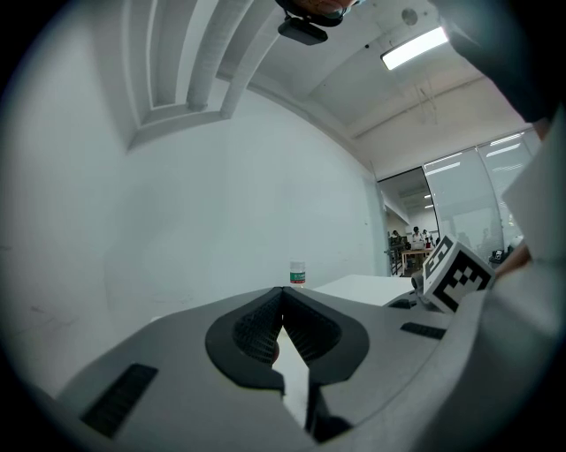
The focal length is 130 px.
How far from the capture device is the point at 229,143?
28.71 inches

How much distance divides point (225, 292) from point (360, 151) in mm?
3593

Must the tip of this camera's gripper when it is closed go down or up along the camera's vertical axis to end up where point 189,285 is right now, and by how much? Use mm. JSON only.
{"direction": "down", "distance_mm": 226}

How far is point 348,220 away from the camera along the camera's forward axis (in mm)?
1384

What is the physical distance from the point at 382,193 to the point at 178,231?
349.6 centimetres

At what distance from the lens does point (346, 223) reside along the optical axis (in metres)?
1.351

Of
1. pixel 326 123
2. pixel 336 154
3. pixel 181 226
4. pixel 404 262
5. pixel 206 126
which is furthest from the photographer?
pixel 404 262

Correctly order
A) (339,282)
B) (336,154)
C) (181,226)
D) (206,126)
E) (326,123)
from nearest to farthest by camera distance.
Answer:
(181,226)
(206,126)
(339,282)
(336,154)
(326,123)

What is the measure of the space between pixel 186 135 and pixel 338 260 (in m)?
1.476

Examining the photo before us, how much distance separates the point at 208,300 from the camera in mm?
531

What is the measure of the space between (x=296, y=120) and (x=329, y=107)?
5.176 feet

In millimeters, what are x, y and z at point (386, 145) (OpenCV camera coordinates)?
(2195, -1698, 2189)

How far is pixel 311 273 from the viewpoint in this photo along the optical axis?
94.3cm

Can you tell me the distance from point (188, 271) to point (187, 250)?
9.7 cm

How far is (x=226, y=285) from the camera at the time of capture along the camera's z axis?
1.968 ft

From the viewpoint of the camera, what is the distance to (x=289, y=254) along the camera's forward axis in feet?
2.804

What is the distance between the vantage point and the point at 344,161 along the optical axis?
5.393 feet

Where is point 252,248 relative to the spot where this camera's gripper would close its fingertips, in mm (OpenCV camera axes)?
(-183, 81, 606)

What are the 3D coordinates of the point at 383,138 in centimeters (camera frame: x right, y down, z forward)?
(215.0, -187.6, 220.1)

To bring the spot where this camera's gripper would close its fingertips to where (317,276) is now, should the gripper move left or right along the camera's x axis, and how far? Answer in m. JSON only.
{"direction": "right", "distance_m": 0.243}

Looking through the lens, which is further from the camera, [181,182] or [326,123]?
[326,123]

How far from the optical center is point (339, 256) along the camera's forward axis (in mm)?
1182

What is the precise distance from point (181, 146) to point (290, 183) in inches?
29.13

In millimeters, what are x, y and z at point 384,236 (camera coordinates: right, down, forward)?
(1864, 224, 2148)

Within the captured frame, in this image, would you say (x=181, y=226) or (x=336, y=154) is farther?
(x=336, y=154)

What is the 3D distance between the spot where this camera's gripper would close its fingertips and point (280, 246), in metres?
0.721

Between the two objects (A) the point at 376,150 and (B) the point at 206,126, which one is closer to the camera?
(B) the point at 206,126
